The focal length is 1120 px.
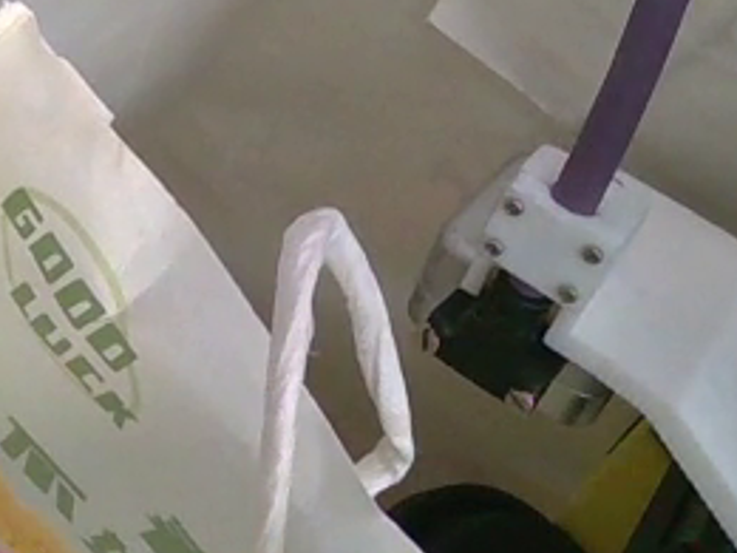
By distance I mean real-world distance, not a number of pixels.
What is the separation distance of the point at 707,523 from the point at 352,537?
8.4 cm

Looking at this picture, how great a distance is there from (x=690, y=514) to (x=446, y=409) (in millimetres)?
124

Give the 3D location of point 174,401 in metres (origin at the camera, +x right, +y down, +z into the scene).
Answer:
(-0.028, 0.018, 0.159)

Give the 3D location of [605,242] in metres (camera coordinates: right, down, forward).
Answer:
(0.039, -0.006, 0.189)

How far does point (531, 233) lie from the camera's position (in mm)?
188

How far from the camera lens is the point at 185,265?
0.478 ft

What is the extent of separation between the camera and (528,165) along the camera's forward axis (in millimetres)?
197

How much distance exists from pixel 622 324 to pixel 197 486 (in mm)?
75

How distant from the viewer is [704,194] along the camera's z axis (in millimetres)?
247

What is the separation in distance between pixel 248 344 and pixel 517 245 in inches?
2.37

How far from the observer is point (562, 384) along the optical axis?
20.3 cm

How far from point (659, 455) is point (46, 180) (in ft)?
0.56

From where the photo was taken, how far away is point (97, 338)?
0.528ft

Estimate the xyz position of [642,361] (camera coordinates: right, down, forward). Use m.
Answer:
(0.044, 0.014, 0.189)

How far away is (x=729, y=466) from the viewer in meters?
0.19

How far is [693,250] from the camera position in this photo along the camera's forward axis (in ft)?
0.67

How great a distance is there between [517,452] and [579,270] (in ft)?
0.44

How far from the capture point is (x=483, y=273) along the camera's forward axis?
19.5 cm
